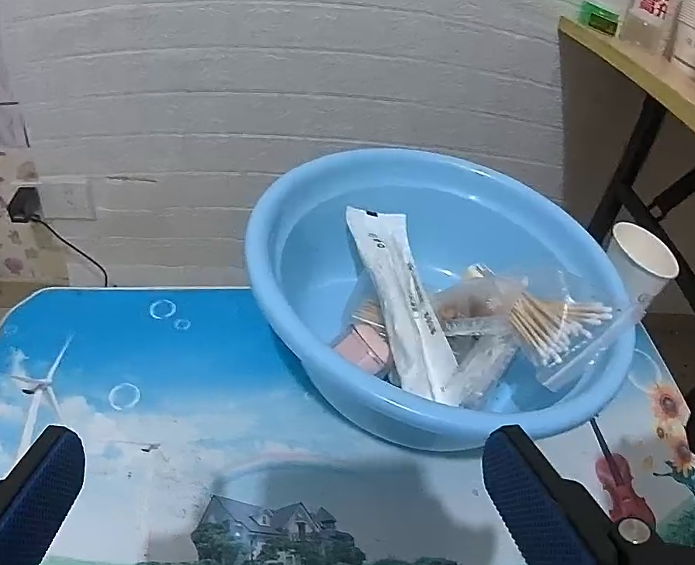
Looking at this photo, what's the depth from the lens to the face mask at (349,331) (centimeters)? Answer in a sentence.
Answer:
I don't see the face mask anywhere in the frame.
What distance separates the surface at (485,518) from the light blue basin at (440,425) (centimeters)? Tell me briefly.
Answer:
The distance is about 11.4cm.
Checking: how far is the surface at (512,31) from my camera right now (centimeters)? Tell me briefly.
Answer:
It's roughly 65.8cm from the lens.
